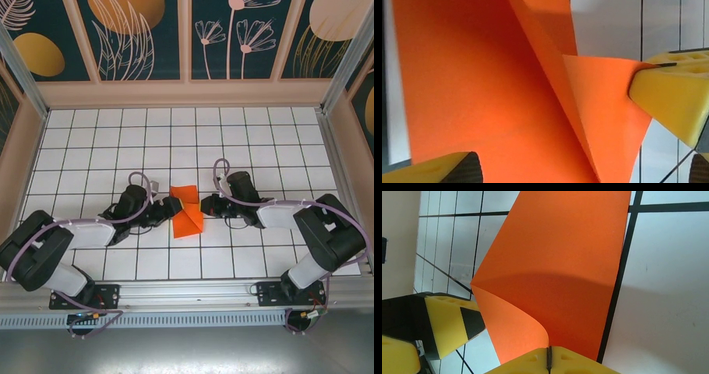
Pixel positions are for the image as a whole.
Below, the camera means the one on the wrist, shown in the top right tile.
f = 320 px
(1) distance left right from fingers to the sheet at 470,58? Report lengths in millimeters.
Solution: Approximately 46 millimeters left.
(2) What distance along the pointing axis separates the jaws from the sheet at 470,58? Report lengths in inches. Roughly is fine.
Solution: Roughly 2 inches ahead of the tips.
